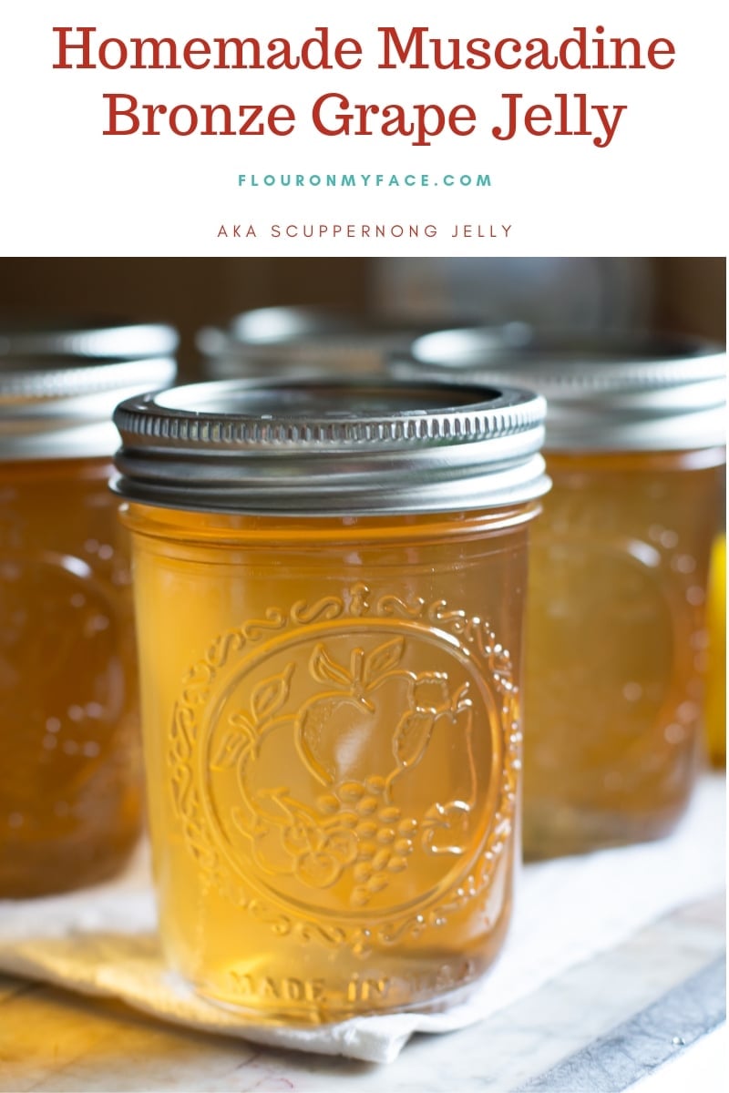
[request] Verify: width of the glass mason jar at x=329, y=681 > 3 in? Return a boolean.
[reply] false
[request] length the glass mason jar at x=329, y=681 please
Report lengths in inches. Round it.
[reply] approx. 4 in
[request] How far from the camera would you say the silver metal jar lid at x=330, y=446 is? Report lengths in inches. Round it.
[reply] approx. 14 in
